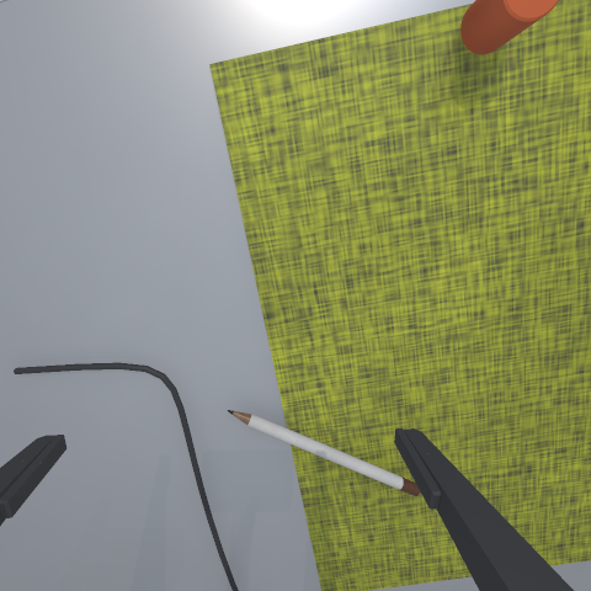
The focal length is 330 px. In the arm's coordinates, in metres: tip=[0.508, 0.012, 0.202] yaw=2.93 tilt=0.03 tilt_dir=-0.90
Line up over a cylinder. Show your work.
Cylinder: pixel (500, 21)
Spot straight below the gripper: (253, 313)
Offset right in the image: about 0.104 m
Offset up in the image: about 0.133 m
Image right, in the arm's axes = (cos(yaw), sin(yaw)) = (cos(2.93), sin(2.93)) = (-0.978, 0.210)
Image up, in the arm's axes = (-sin(yaw), cos(yaw)) = (-0.210, -0.978)
Move = offset right * image right + offset up * image up = 0.104 * (-0.978, 0.210) + 0.133 * (-0.210, -0.978) = (-0.130, -0.108) m
Target = tip + move = (0.508, 0.012) + (-0.130, -0.108) = (0.378, -0.096) m
Distance to move = sqrt((-0.130)^2 + (-0.108)^2) = 0.169 m
Lined up already (within 0.02 m)? 0.169 >= 0.02, so no
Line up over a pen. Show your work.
Pen: pixel (326, 452)
Spot straight below the gripper: (253, 313)
Offset right in the image: about 0.045 m
Offset up in the image: about -0.091 m
Image right, in the arm's axes = (cos(yaw), sin(yaw)) = (cos(2.93), sin(2.93)) = (-0.978, 0.210)
Image up, in the arm's axes = (-sin(yaw), cos(yaw)) = (-0.210, -0.978)
Move = offset right * image right + offset up * image up = 0.045 * (-0.978, 0.210) + (-0.091) * (-0.210, -0.978) = (-0.025, 0.098) m
Target = tip + move = (0.508, 0.012) + (-0.025, 0.098) = (0.483, 0.110) m
Distance to move = sqrt((-0.025)^2 + 0.098^2) = 0.101 m
Lined up already (within 0.02 m)? 0.101 >= 0.02, so no
